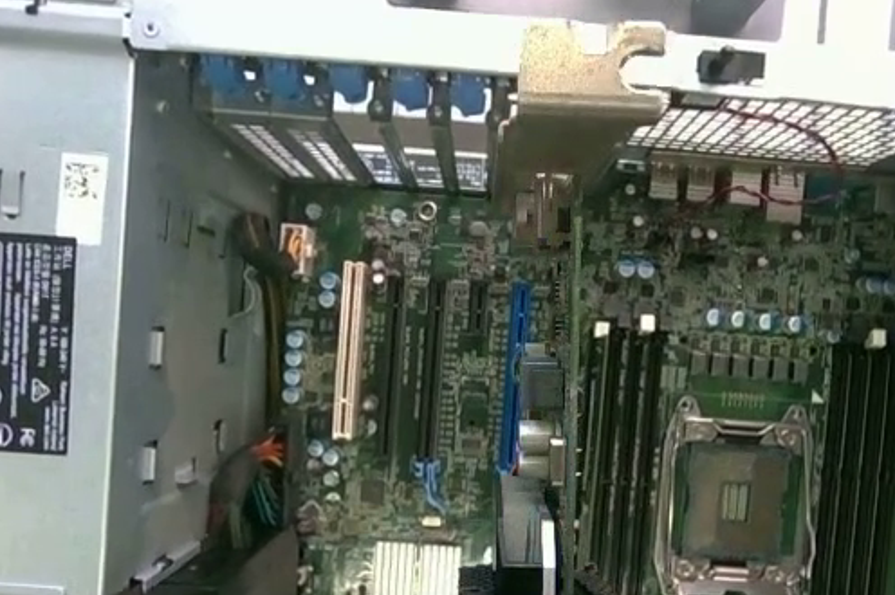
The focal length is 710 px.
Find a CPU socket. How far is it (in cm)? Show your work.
Location: (733, 532)
Edges: (730, 593), (743, 420)
Size in pixels = sqrt((743 - 730)^2 + (593 - 420)^2) = 173 px
True size: about 8.6 cm
Depth = focal length * true size / size in pixels = 710 * 8.6 / 173 = 35.3 cm
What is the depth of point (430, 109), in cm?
24.2
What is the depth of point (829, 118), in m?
0.259
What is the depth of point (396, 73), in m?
0.229
